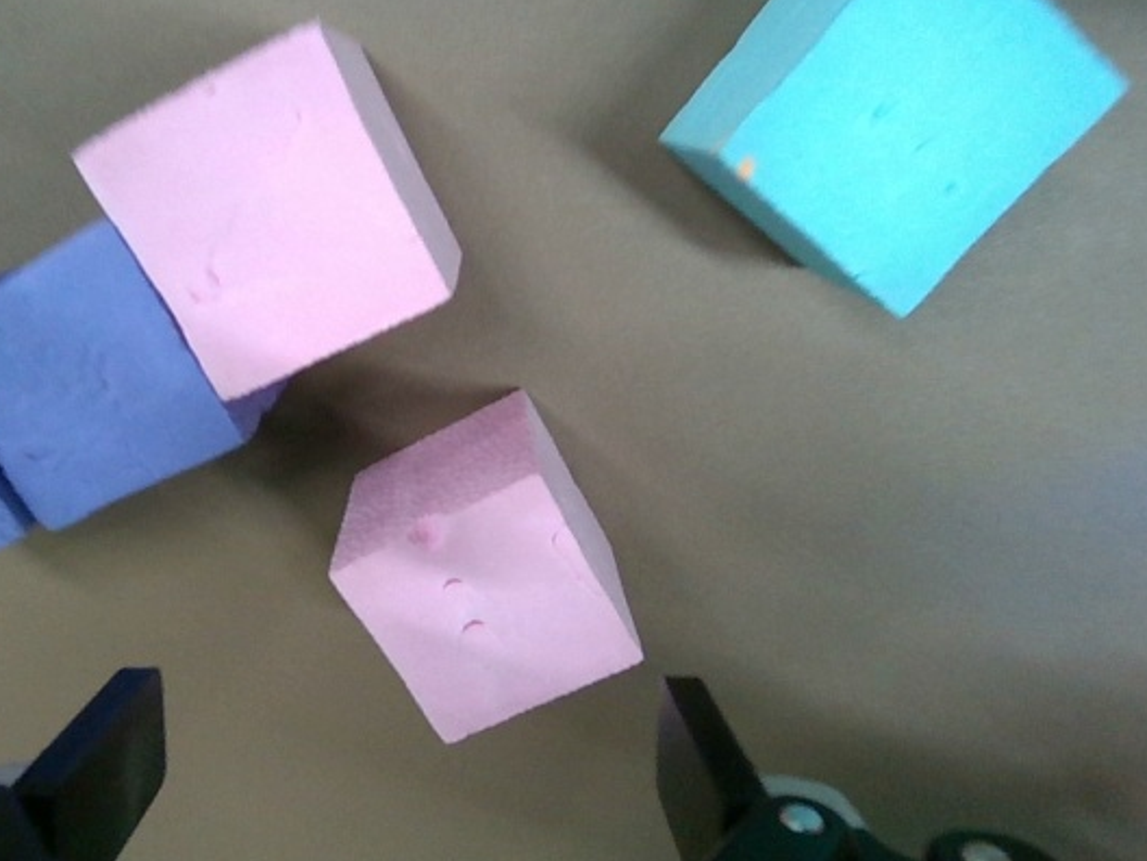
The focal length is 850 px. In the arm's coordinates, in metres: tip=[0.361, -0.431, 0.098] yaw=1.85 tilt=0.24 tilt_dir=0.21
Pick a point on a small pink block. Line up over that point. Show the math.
Small pink block: at (474, 566)
Spot straight below the gripper: (426, 585)
Gap right in the picture ≈ 0.012 m
Gap up in the picture ≈ 0.005 m
Picture right, in the arm's axes = (cos(yaw), sin(yaw)) = (cos(1.85), sin(1.85)) = (-0.276, 0.961)
Picture up, in the arm's axes = (-sin(yaw), cos(yaw)) = (-0.961, -0.276)
Move = gap right × picture right + gap up × picture up = 0.012 × (-0.276, 0.961) + 0.005 × (-0.961, -0.276) = (-0.008, 0.010) m
Goal = tip + move = (0.361, -0.431) + (-0.008, 0.010) = (0.353, -0.421) m
Distance to move = √((-0.008)² + 0.010²) = 0.013 m
Lined up before the move (within 0.02 m)? 0.013 < 0.02, so yes
